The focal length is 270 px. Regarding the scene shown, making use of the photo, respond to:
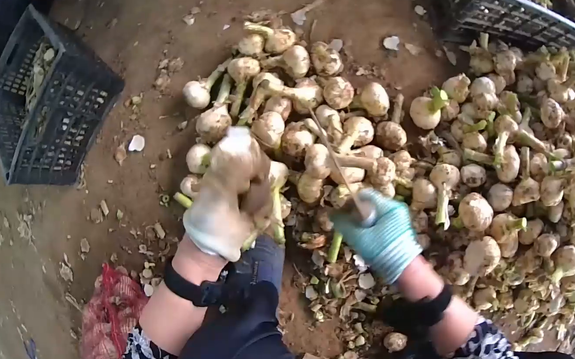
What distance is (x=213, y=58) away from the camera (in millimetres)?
528

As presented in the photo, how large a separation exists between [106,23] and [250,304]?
0.758 metres

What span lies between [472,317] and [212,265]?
0.301 meters

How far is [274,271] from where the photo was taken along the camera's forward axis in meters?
0.475

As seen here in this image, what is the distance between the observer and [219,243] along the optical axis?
24.1 centimetres

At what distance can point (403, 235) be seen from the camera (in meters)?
0.272

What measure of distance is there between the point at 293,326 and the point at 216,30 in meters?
0.667

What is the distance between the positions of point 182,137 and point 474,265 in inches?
23.93

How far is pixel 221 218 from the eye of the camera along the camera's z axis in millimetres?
234

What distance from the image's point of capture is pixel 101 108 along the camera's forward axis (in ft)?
1.625

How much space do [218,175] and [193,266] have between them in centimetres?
10.7

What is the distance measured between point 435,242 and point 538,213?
0.783 feet

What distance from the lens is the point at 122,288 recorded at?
44.6cm

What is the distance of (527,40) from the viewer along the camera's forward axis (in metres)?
0.408

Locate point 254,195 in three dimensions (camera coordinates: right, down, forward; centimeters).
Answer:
(-3.5, 1.6, 28.0)

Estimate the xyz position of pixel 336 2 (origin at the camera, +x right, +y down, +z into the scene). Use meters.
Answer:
(0.097, -0.398, 0.502)

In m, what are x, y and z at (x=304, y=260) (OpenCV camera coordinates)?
(0.030, 0.154, 0.499)

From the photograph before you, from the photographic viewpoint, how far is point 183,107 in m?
0.528
